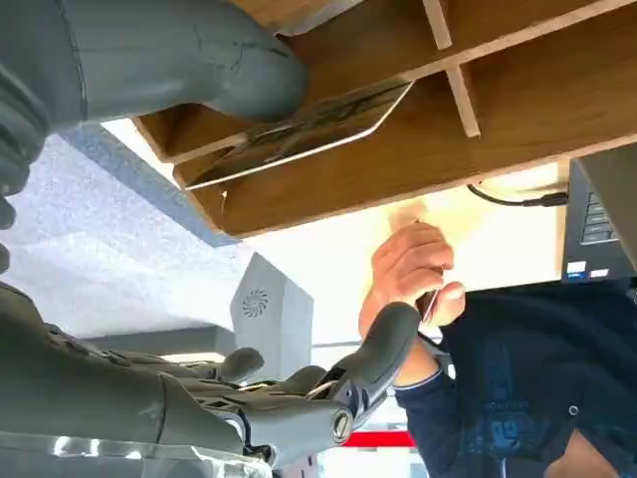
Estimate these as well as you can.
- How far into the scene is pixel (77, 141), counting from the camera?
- 1534 mm
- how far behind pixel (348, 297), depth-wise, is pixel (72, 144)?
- 933 mm
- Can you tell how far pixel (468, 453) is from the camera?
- 631 mm
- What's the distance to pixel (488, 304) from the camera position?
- 742 mm
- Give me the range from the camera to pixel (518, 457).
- 612 mm
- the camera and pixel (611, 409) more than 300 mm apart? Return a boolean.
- true
